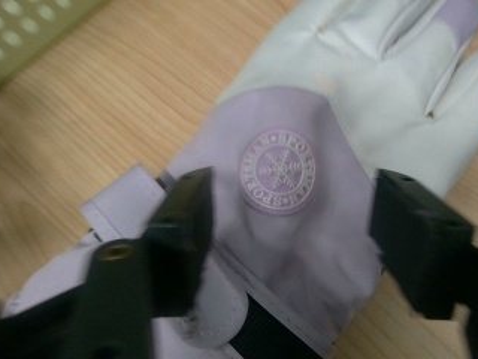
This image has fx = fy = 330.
If the photo were rotated 180 degrees, which side of the glove would the round snowflake badge be on, left or right?
A. left B. right
Answer: B
If the arm swaps the places of the round snowflake badge and the glove, which way does the round snowflake badge travel in the image, left or right?
A. left B. right
Answer: B
If each object's y is its pixel distance from the top edge of the image, which is nearer zero, the glove or the round snowflake badge?
A. the round snowflake badge B. the glove
Answer: B
